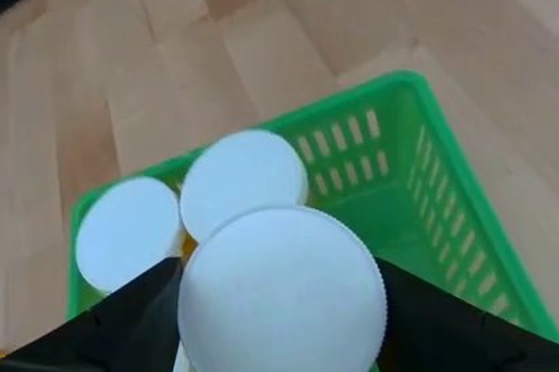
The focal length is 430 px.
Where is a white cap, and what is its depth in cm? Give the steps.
Location: (284, 295)
Endpoints: (179, 312), (386, 312)
Size in pixels = 386 - 179 = 207 px
Real size ≈ 4.1 cm
Distance = focal length × real size / size in pixels = 430 × 4.1 / 207 = 8.5 cm
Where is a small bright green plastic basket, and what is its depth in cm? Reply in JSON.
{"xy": [394, 183], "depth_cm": 19.2}
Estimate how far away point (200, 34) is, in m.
0.301
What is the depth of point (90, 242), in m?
0.159
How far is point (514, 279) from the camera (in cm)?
11.0
